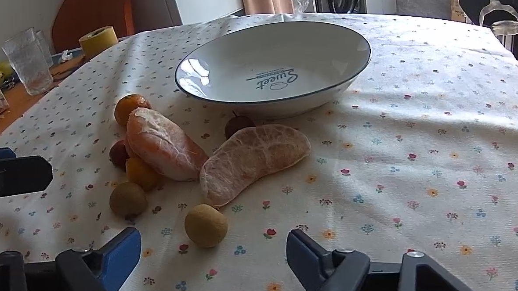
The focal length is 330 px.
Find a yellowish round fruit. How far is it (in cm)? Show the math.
Pixel: (204, 224)
Edge pixels: (187, 214), (223, 238)
Apparent size = √((223 − 187)² + (238 − 214)²) = 43 px
Real size ≈ 2.7 cm
Depth = focal length × real size / apparent size = 330 × 2.7 / 43 = 20.7 cm
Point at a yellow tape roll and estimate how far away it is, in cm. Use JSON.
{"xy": [104, 38], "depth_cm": 62.7}
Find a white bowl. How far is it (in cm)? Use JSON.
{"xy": [280, 70], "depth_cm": 35.8}
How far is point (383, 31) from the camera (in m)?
0.406
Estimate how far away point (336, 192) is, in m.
0.209
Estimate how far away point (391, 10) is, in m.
2.194
